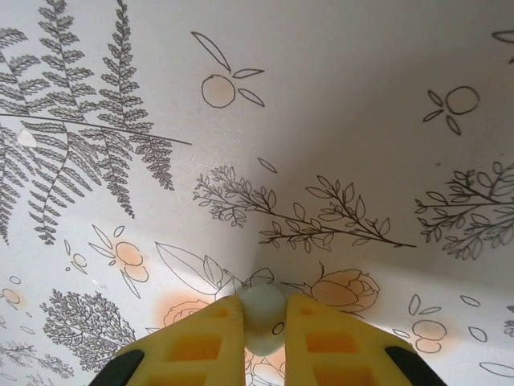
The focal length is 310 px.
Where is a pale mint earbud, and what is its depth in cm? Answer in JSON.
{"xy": [263, 315], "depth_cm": 8.7}
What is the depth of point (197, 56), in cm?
7.3
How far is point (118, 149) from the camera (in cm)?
9.0
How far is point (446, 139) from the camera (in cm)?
6.6
